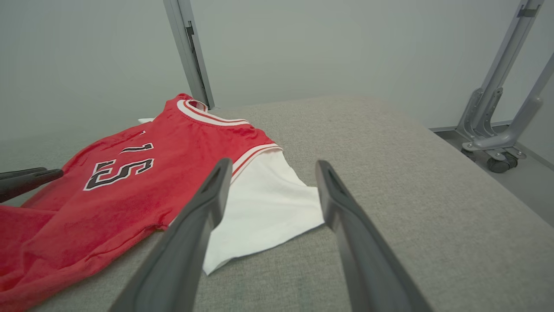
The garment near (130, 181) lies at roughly 0.21 m from the camera.
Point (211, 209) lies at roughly 0.08 m from the camera.
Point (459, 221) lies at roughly 0.19 m from the camera.
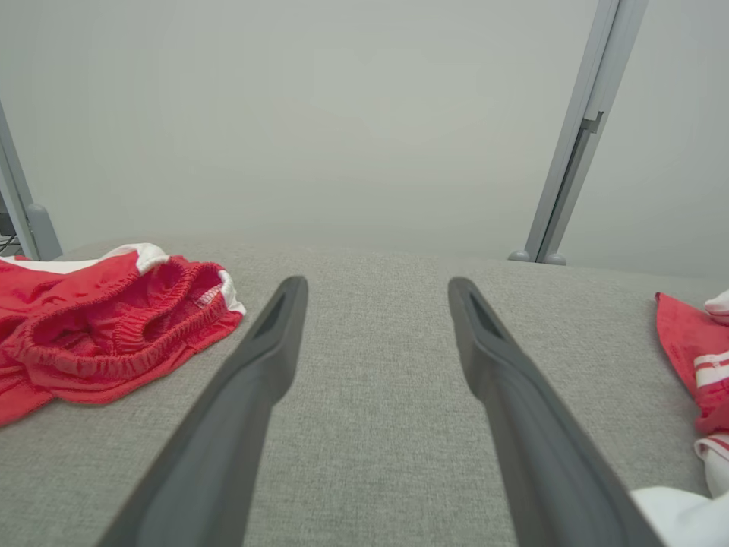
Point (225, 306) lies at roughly 0.27 m from the camera.
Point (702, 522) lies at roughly 0.15 m from the camera.
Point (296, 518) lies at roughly 0.17 m from the camera.
